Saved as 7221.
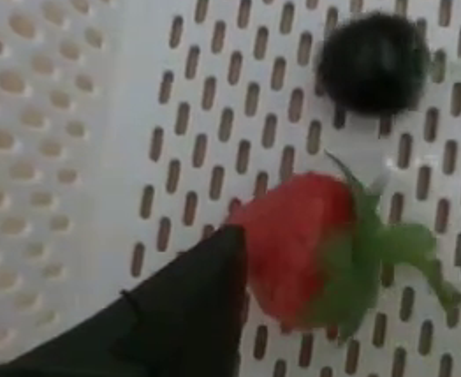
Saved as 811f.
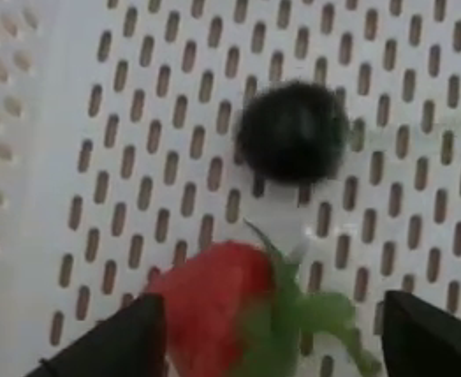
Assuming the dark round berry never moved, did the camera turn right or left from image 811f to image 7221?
Left
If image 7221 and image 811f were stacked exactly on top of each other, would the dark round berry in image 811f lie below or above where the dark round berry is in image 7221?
Below
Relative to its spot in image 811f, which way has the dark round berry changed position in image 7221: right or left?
Right
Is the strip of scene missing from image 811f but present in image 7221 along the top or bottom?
Bottom
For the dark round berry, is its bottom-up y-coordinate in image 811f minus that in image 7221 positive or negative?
Negative
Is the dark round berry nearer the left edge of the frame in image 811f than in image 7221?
Yes
